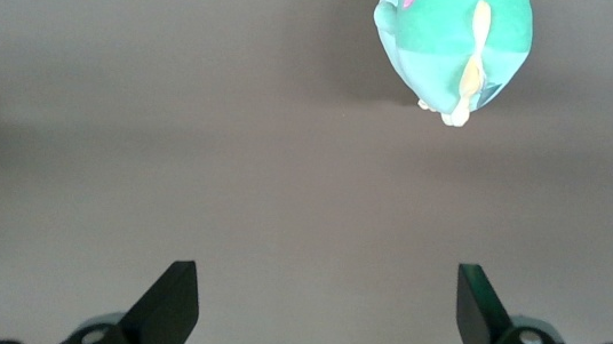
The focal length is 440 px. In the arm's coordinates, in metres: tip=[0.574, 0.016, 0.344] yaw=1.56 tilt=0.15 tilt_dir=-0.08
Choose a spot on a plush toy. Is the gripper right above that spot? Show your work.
Plush toy: at (455, 29)
Where the gripper would land: (350, 86)
Offset right in the picture ≈ 0.077 m
Offset up in the picture ≈ 0.076 m
Picture right, in the arm's axes = (cos(yaw), sin(yaw)) = (cos(1.56), sin(1.56)) = (0.011, 1.000)
Picture up, in the arm's axes = (-sin(yaw), cos(yaw)) = (-1.000, 0.011)
Move = offset right × picture right + offset up × picture up = 0.077 × (0.011, 1.000) + 0.076 × (-1.000, 0.011) = (-0.075, 0.078) m
New position = tip + move = (0.574, 0.016) + (-0.075, 0.078) = (0.499, 0.094) m
Length of the move = √((-0.075)² + 0.078²) = 0.108 m
Lined up (within 0.02 m)? 0.108 ≥ 0.02, so no
